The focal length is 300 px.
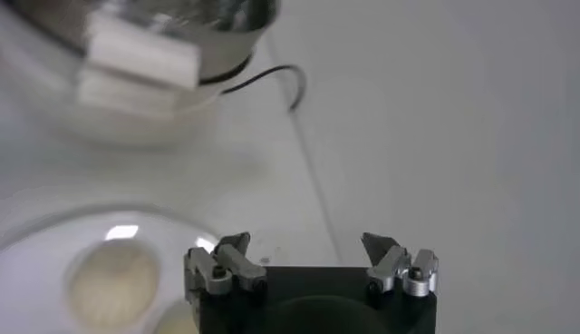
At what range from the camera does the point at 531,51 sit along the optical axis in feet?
1.09

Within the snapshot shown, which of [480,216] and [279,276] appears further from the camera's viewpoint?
[480,216]

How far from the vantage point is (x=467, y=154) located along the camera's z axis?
378 mm

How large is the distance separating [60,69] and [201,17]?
213mm

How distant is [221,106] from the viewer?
46.7 centimetres

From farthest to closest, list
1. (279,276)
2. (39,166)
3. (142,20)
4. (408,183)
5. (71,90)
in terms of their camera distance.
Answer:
1. (408,183)
2. (71,90)
3. (39,166)
4. (142,20)
5. (279,276)

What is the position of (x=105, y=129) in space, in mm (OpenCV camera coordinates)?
(-233, -48, 366)

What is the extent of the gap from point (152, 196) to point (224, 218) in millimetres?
94

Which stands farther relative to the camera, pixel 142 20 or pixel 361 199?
pixel 361 199

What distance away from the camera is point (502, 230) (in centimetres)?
33.4

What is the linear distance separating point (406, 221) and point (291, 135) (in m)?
0.23

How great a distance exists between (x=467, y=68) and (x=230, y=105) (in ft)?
1.13

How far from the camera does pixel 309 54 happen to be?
25.07 inches

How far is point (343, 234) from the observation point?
1.637 ft

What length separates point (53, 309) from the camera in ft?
0.92

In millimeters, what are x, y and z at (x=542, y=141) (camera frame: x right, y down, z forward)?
(265, -29, 313)

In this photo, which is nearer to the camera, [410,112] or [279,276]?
[279,276]

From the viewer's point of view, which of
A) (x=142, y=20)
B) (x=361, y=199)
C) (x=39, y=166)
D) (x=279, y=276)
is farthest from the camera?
(x=361, y=199)

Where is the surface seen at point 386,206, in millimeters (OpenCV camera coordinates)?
(150, 61, 476)

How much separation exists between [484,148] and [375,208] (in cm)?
18.8

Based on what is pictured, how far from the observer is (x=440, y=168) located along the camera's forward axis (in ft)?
1.33

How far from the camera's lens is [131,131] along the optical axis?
0.38m

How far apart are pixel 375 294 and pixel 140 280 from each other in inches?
11.15
